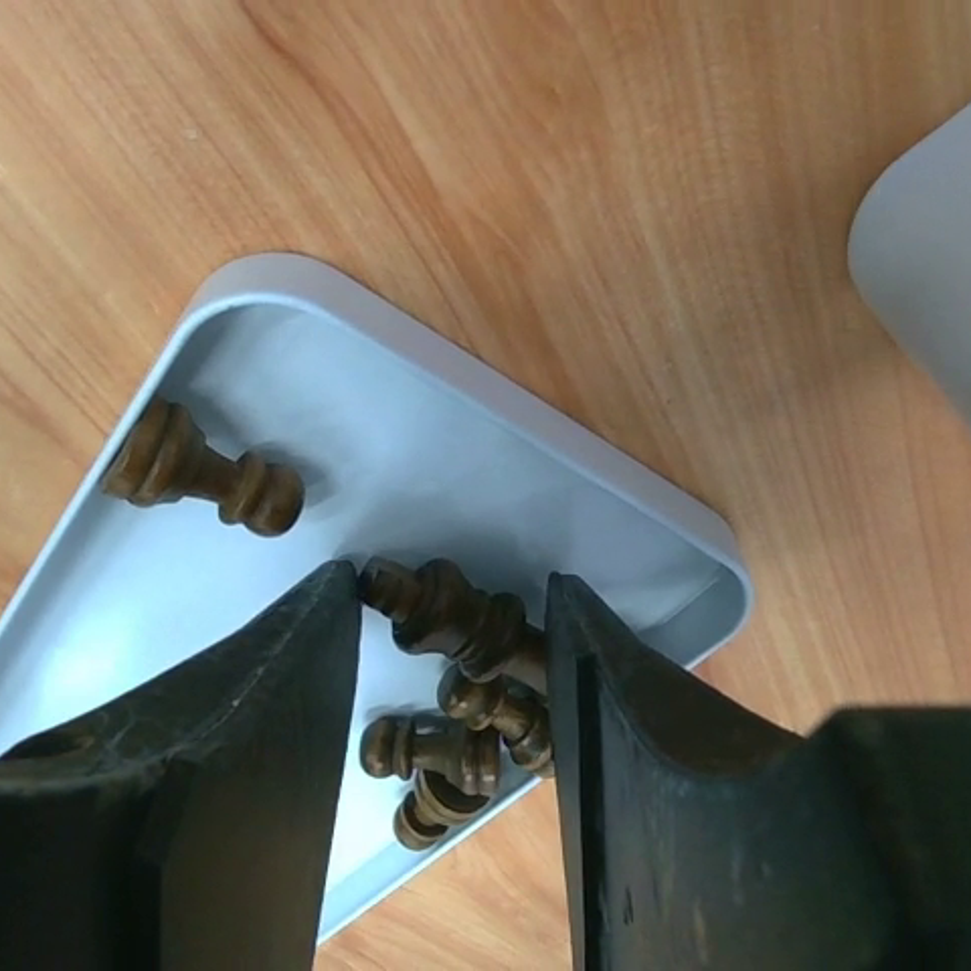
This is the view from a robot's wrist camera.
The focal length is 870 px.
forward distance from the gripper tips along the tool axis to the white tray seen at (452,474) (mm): 5
